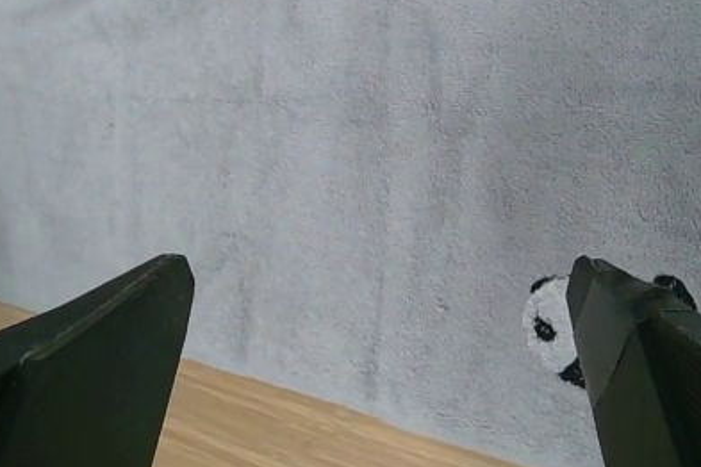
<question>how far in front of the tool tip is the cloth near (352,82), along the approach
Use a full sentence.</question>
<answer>Looking down the gripper's axis, the fingertips are behind the cloth near (352,82) by 14.5 centimeters.</answer>
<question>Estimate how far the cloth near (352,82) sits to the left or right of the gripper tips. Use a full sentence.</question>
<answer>In the left-right direction, the cloth near (352,82) is displaced from the claw by 1.4 centimeters left.</answer>
